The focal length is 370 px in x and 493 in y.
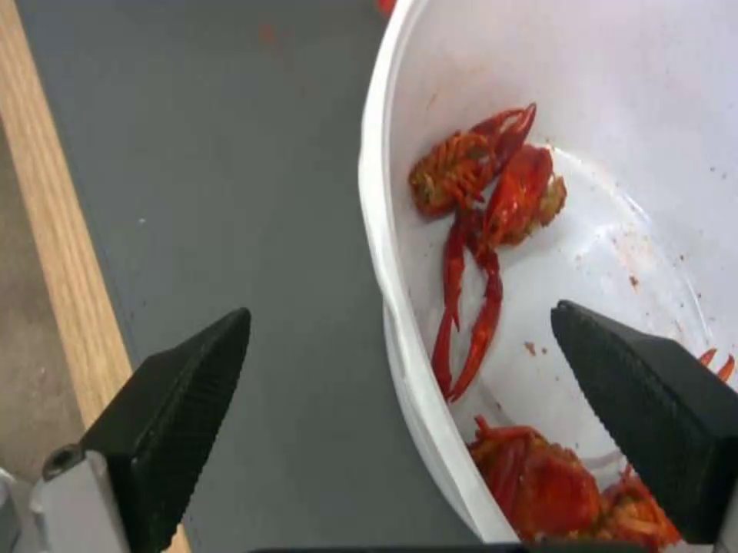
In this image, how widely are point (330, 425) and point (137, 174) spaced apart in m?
0.139

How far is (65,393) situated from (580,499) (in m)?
0.215

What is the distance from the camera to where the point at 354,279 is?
0.192 metres

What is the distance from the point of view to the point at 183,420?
82 millimetres

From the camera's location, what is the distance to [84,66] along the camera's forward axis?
208 mm

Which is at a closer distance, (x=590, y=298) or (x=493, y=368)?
(x=493, y=368)

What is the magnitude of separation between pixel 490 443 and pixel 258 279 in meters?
0.121

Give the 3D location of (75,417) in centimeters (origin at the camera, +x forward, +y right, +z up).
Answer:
(15.6, -12.4, -4.4)

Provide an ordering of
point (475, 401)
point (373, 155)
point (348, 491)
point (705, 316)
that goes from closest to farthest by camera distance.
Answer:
point (373, 155) → point (348, 491) → point (475, 401) → point (705, 316)

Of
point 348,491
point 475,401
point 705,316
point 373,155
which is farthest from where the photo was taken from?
point 705,316

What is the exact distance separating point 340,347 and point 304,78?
0.432ft

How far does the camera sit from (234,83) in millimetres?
221

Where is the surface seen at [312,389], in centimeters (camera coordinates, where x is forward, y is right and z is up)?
(17.1, -2.7, -3.9)

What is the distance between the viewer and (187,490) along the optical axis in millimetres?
84

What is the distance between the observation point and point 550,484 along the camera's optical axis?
0.484 ft

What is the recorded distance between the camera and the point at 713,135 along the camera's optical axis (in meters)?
0.193

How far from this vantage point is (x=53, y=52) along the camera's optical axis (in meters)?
0.208

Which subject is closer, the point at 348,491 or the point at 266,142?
the point at 348,491

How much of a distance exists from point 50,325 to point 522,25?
0.812 ft

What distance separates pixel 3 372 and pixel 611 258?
305 mm

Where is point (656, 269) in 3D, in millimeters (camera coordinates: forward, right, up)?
(215, 166, 3)

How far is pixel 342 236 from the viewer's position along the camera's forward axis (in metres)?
0.200

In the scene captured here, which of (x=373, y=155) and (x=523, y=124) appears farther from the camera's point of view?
(x=523, y=124)
